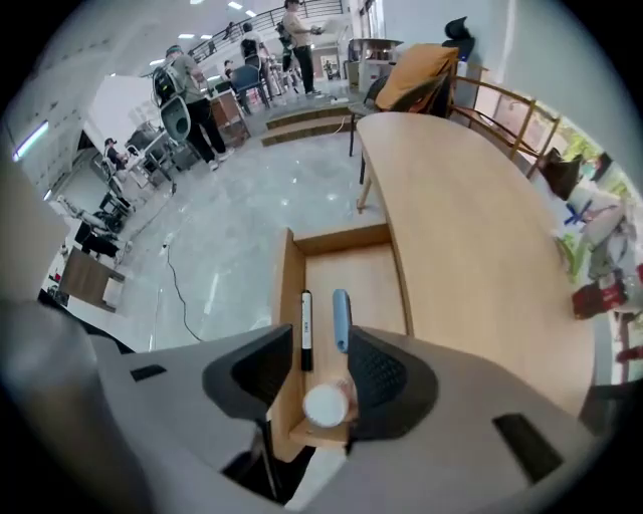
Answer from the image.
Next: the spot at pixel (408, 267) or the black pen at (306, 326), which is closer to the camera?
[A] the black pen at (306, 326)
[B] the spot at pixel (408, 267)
B
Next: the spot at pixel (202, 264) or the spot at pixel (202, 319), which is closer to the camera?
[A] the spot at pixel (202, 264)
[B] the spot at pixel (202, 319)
B
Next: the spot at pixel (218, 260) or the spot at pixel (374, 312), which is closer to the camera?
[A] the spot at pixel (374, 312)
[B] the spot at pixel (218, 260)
A
